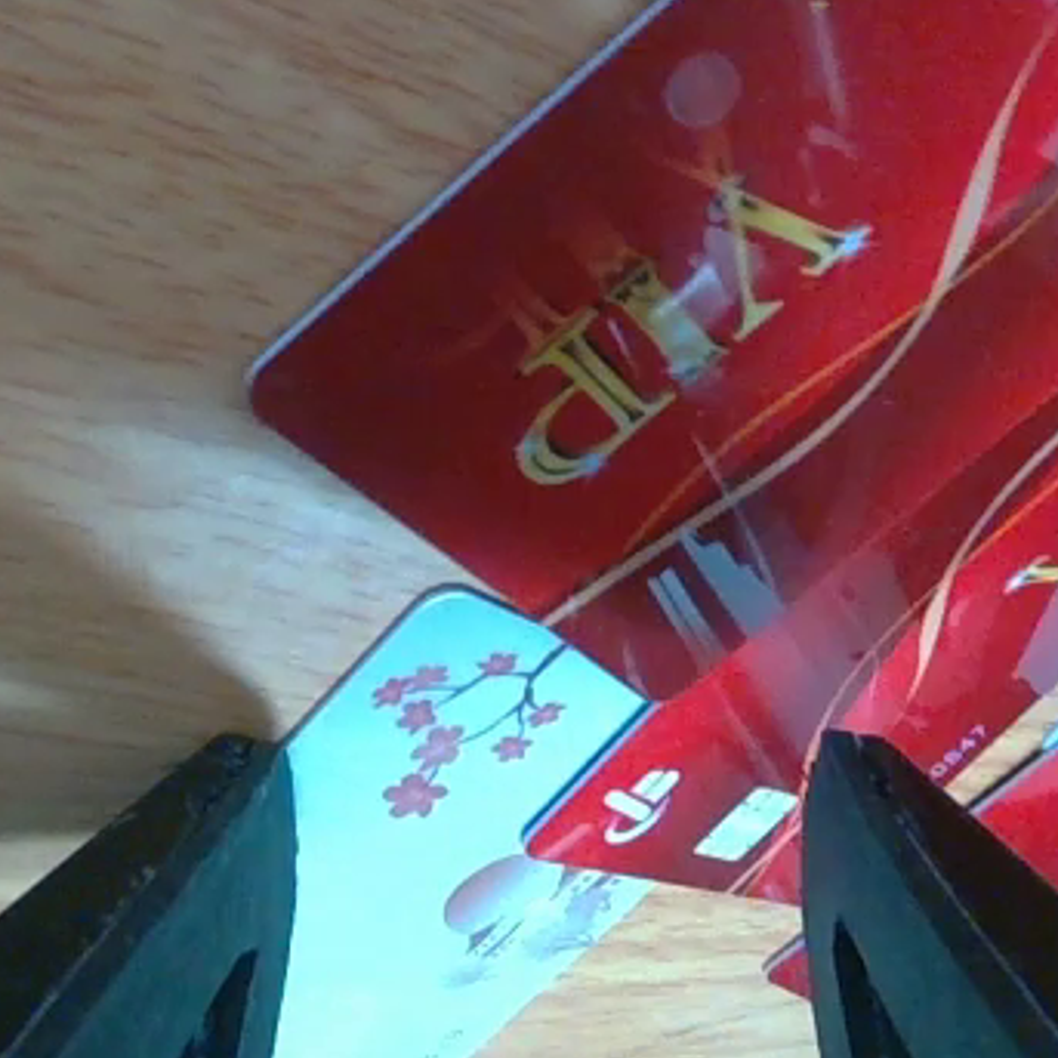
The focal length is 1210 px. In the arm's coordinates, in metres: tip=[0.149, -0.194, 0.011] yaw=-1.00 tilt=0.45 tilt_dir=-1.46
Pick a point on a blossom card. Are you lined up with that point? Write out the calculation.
Blossom card: at (439, 877)
Where the gripper would land: (505, 709)
Gap right in the picture ≈ -0.007 m
Gap up in the picture ≈ -0.023 m
Picture right, in the arm's axes = (cos(yaw), sin(yaw)) = (cos(-1.00), sin(-1.00)) = (0.540, -0.841)
Picture up, in the arm's axes = (-sin(yaw), cos(yaw)) = (0.841, 0.540)
Move = gap right × picture right + gap up × picture up = -0.007 × (0.540, -0.841) + (-0.023) × (0.841, 0.540) = (-0.023, -0.007) m
Goal = tip + move = (0.149, -0.194) + (-0.023, -0.007) = (0.126, -0.201) m
Distance to move = √((-0.023)² + (-0.007)²) = 0.024 m
Lined up (within 0.02 m)? 0.024 ≥ 0.02, so no
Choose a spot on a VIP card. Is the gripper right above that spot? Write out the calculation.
VIP card: at (859, 223)
Where the gripper would land: (505, 709)
Gap right in the picture ≈ 0.027 m
Gap up in the picture ≈ 0.041 m
Picture right, in the arm's axes = (cos(yaw), sin(yaw)) = (cos(-1.00), sin(-1.00)) = (0.540, -0.841)
Picture up, in the arm's axes = (-sin(yaw), cos(yaw)) = (0.841, 0.540)
Move = gap right × picture right + gap up × picture up = 0.027 × (0.540, -0.841) + 0.041 × (0.841, 0.540) = (0.049, -0.001) m
Goal = tip + move = (0.149, -0.194) + (0.049, -0.001) = (0.198, -0.195) m
Distance to move = √(0.049² + (-0.001)²) = 0.049 m
Lined up (within 0.02 m)? 0.049 ≥ 0.02, so no
